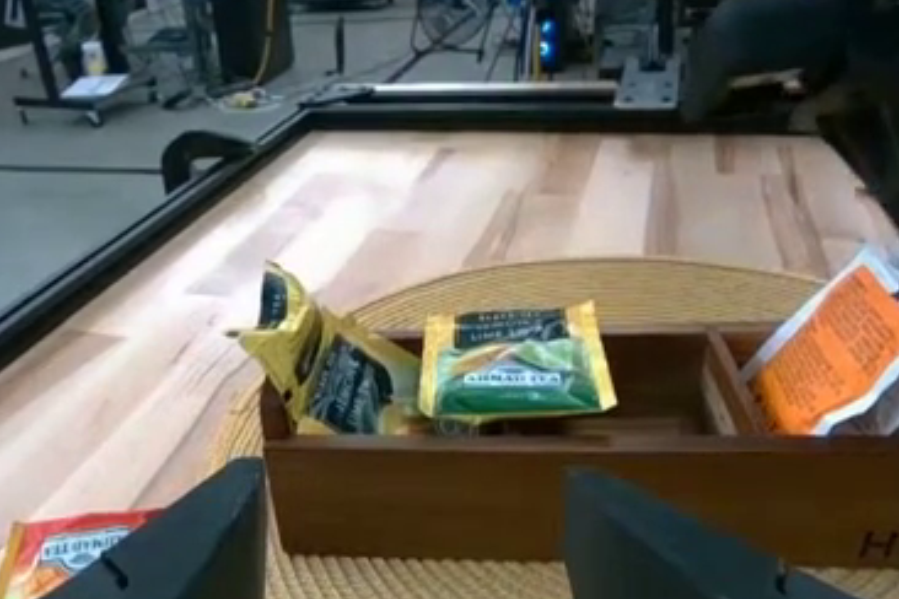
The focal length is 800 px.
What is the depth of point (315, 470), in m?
0.257
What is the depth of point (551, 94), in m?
0.677
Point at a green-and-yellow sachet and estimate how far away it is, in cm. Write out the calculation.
Position in the image: (512, 369)
Opposite edges: (421, 371), (604, 357)
Size in pixels = √((604 - 421)² + (371 - 357)²) = 184 px
True size ≈ 6.3 cm
Distance from the camera = focal length · true size / size in pixels = 800 · 6.3 / 184 = 27.4 cm
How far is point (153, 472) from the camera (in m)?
0.328
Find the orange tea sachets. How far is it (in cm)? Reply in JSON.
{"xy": [870, 352], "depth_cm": 24.0}
